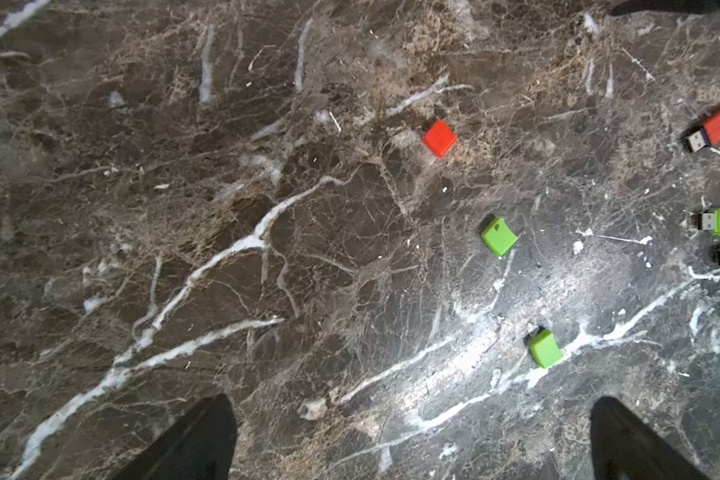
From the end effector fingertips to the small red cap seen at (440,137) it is 0.167 meters.
